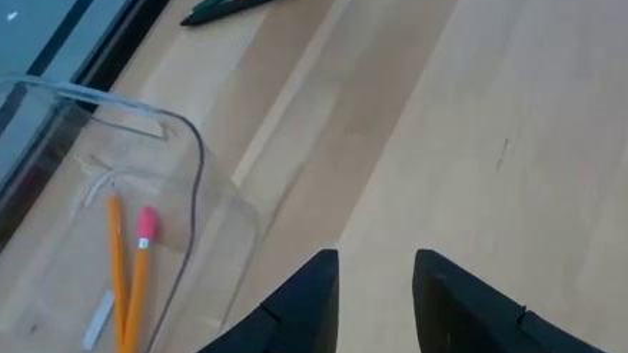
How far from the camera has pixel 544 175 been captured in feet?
0.947

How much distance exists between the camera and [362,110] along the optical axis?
33.9 cm

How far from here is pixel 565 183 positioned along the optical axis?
283 millimetres

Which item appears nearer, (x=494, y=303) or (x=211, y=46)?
(x=494, y=303)

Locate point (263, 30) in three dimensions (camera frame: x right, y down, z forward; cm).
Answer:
(-4.1, -12.0, 39.0)

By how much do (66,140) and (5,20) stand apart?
6.776 ft

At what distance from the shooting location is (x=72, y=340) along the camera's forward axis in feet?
1.067

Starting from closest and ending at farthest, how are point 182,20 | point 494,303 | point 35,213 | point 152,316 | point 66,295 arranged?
1. point 494,303
2. point 152,316
3. point 66,295
4. point 35,213
5. point 182,20

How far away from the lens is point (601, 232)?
0.877 ft

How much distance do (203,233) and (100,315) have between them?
0.091 m

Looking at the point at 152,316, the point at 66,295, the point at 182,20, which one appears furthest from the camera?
the point at 182,20

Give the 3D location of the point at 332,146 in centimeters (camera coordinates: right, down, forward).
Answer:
(1.4, -2.1, 33.4)

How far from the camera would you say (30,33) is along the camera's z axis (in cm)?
193.5

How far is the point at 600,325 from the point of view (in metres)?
0.249

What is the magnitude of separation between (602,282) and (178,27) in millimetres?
378

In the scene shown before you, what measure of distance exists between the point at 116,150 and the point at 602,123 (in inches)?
14.03

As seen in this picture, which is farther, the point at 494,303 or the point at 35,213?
the point at 35,213

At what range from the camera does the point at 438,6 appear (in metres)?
0.358

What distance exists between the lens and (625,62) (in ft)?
0.995

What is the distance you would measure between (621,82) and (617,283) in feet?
0.445

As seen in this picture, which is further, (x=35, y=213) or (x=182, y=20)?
(x=182, y=20)

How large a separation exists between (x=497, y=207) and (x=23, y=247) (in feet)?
1.153

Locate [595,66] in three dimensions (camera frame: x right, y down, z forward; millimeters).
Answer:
(192, -75, 308)
